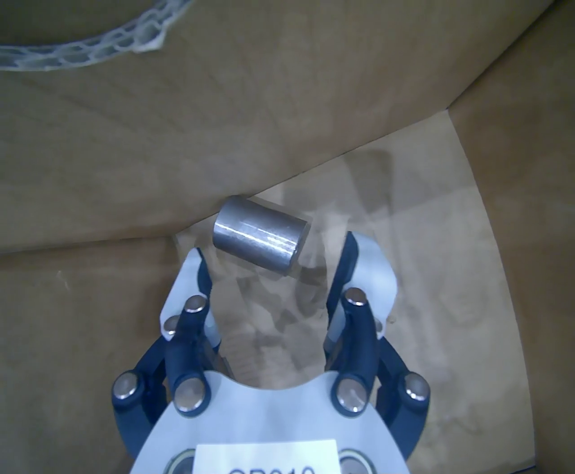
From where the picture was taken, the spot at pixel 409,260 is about 0.153 m away.
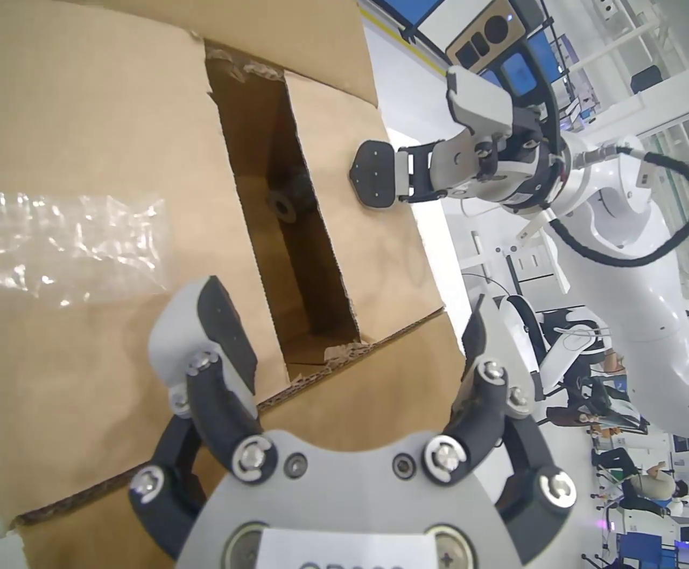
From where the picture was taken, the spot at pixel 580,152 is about 0.194 m away.
